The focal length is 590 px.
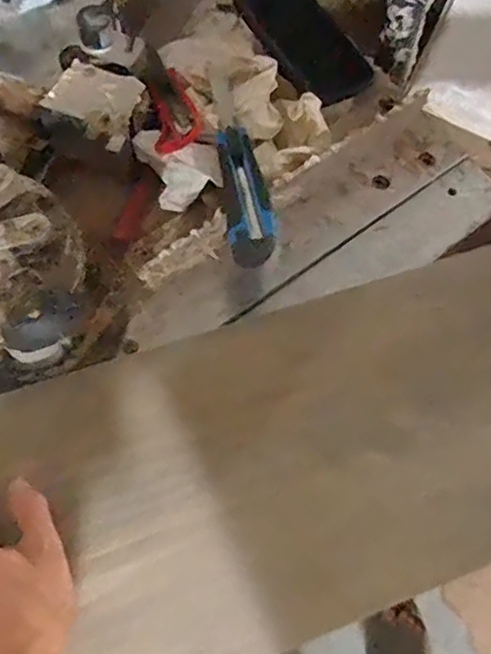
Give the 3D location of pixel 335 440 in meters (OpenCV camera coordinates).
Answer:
(0.074, 0.090, 0.497)

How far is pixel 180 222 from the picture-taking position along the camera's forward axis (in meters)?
0.546

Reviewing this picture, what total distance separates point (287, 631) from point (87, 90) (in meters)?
0.454

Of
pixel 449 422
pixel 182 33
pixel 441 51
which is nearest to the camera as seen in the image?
pixel 449 422

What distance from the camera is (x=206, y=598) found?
45.0cm

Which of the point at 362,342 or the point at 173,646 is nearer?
the point at 173,646

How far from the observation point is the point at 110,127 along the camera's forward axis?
488mm

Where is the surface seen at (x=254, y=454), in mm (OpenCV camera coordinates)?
(7, 100, 487)

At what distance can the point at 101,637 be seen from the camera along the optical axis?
42.3 centimetres

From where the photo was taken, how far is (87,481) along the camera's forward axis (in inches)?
18.26

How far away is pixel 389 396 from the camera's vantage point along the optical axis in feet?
1.654

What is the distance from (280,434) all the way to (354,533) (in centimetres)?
9.3

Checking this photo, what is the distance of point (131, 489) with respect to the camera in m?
0.464

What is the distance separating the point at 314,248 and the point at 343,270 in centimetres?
4.1

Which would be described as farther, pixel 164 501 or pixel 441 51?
pixel 441 51

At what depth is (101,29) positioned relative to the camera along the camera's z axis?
1.656 ft

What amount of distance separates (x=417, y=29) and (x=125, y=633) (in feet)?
2.368

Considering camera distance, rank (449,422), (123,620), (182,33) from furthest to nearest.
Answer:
(182,33) > (449,422) > (123,620)

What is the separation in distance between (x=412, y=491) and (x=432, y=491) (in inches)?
0.60

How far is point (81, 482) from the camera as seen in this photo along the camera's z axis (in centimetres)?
46.3

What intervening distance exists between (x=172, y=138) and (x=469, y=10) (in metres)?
1.316

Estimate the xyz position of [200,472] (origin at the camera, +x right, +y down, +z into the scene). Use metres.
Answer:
(-0.035, 0.111, 0.475)

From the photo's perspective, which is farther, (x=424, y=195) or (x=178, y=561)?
(x=424, y=195)
